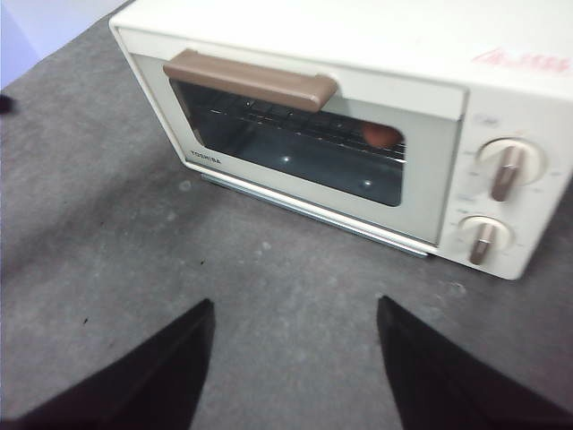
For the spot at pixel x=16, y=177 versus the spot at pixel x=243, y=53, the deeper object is the spot at pixel x=16, y=177.
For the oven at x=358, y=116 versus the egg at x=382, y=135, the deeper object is the egg.
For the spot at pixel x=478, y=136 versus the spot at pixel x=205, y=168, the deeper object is the spot at pixel x=205, y=168.
